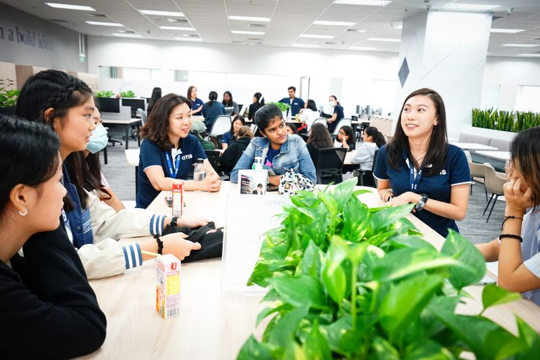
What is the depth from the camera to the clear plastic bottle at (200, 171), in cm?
293.0
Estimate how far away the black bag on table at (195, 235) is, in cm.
163.7
